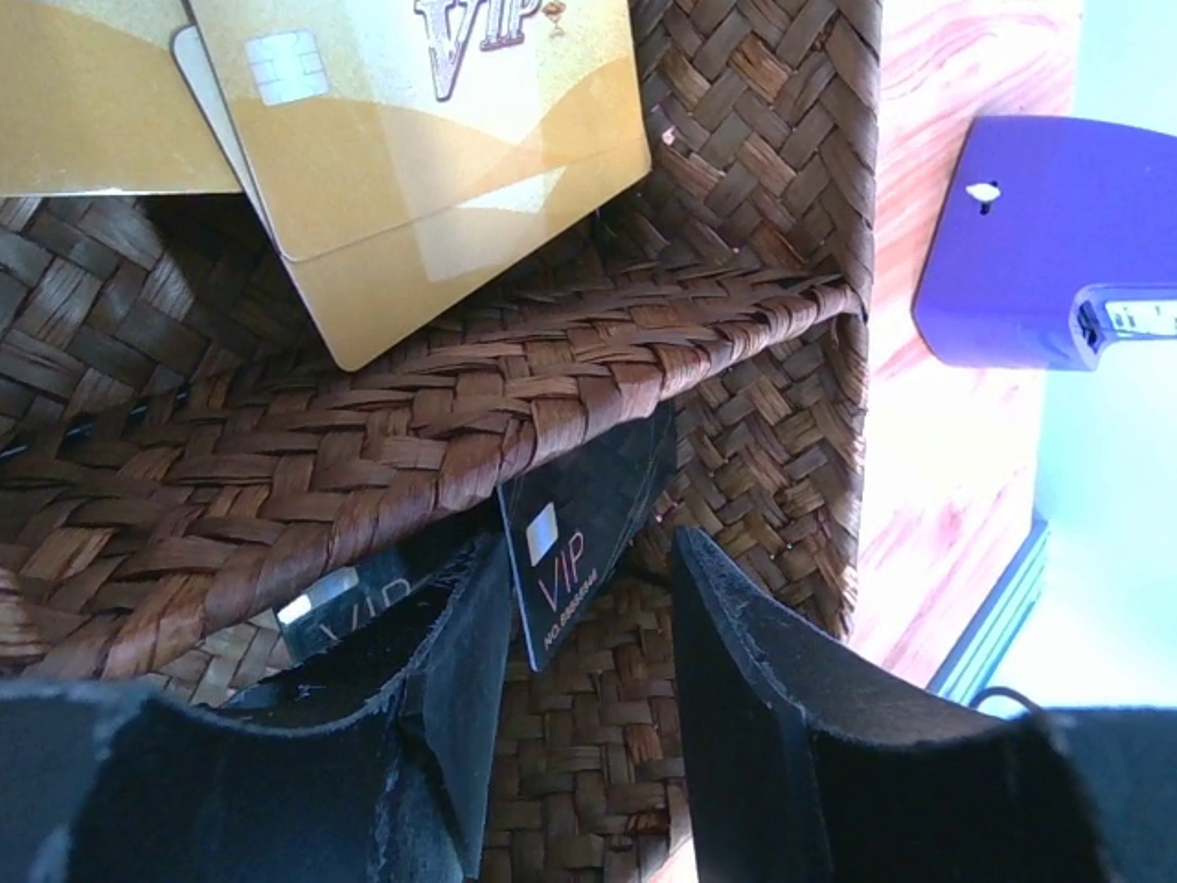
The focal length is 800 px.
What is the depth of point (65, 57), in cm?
9.6
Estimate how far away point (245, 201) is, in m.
0.14
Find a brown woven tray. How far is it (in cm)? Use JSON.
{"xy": [173, 506], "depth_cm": 10.2}
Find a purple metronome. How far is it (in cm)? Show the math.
Position in the image: (1120, 234)
Opposite edges: (1137, 339), (1145, 131)
Apparent size = √((1145 - 1137)² + (339 - 131)²) = 208 px
Physical size ≈ 8.9 cm
Distance = focal length · physical size / apparent size = 800 · 8.9 / 208 = 34.2 cm
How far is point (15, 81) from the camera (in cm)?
9.3
